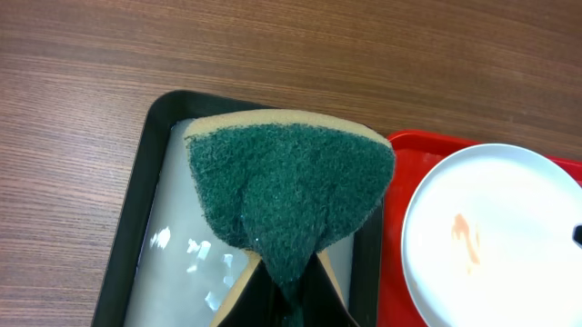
Operator: How far should the fingers shift up or down, in the wrist frame, to be in line with the green scouring sponge at (286, 182) (centimetres)?
Robot: 3.6 cm up in the wrist view.
Operator: Is the gripper going to be short of the white plate at (496, 237) even after moving 6 cm in the direction it points? Return a boolean.
Robot: true
Operator: Where's the white plate at (496, 237) relative to the claw, left or right?
Robot: For the white plate at (496, 237), it's right.
Operator: Where along the depth axis is the green scouring sponge at (286, 182), counting from the camera (centimetres)?
Robot: Depth: 7.4 cm.
